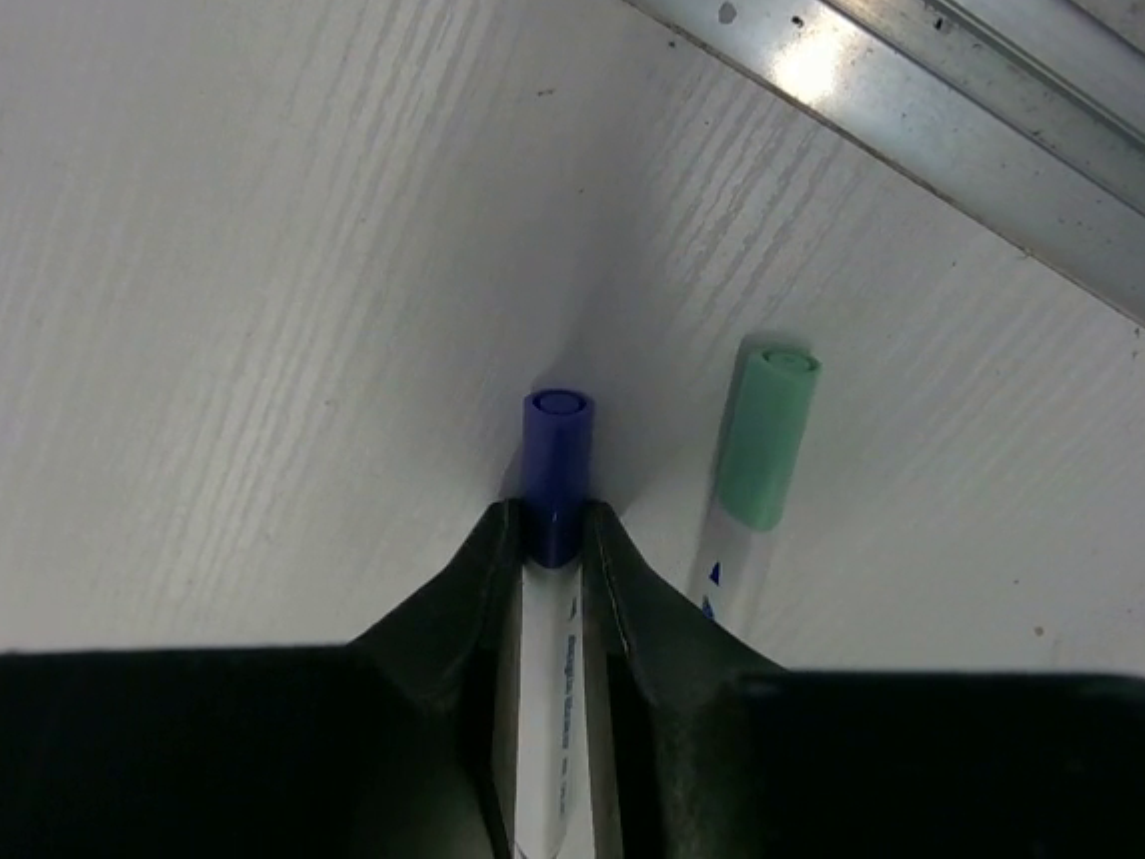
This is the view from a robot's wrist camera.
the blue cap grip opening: 1.2 centimeters
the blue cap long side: 3.3 centimeters
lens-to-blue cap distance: 13.3 centimeters
